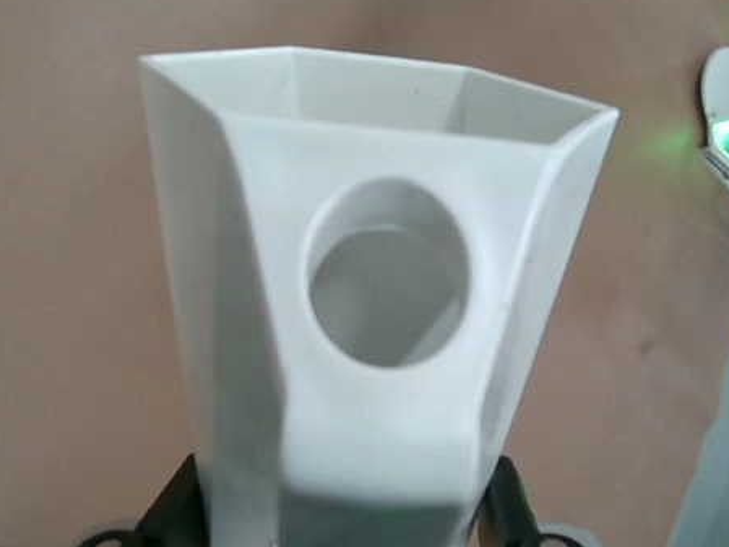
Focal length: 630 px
Input: Along the viewing direction, how far away is the spot at pixel 414,309?
Output: 0.115 m
Input: Camera-wise, the spot at pixel 426,525 or the spot at pixel 422,119, which is closer?
Output: The spot at pixel 426,525
Input: the camera and the spot at pixel 538,218 more than 0.2 m apart? (Y/N)
Output: N
Input: Could you estimate how far the spot at pixel 525,307 is from the camera?
Output: 0.109 m
